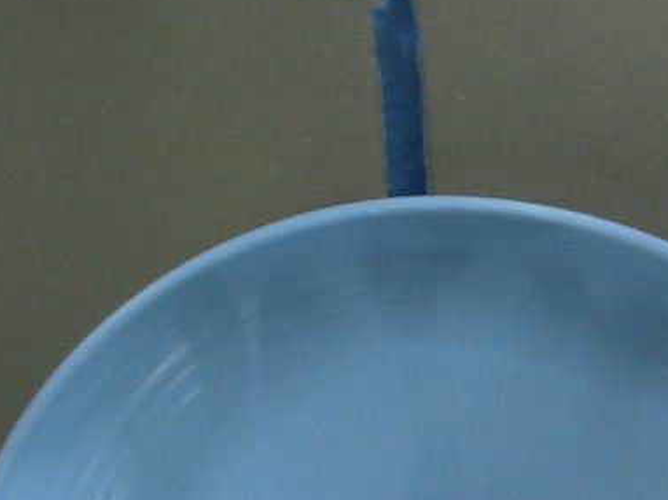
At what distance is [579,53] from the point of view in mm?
172

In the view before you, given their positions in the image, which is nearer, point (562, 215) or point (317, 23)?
point (562, 215)

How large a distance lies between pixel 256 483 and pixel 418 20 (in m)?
0.11

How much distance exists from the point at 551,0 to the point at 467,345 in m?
0.08

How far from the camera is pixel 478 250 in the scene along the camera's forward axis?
158 millimetres

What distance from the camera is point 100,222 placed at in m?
0.19

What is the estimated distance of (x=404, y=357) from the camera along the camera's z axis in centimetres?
17.4

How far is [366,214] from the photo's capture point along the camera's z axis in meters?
0.15

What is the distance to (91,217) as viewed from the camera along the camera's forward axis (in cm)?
18.9

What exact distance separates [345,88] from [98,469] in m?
0.10

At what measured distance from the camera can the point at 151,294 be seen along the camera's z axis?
0.520 feet

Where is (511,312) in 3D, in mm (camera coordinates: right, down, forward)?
(37, 13, 168)

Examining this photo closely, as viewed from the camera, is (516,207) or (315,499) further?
(315,499)

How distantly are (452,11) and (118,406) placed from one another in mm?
111

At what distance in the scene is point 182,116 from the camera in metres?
0.18

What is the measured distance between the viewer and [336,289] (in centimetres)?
16.7

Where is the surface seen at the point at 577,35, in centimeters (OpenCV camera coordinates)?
(5.2, -4.6, 17.2)

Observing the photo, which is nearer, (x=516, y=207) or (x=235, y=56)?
(x=516, y=207)

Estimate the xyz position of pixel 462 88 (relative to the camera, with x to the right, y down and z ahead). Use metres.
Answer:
(0.028, -0.035, 0.176)

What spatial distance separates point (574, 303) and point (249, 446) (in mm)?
76

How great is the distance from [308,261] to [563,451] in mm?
67
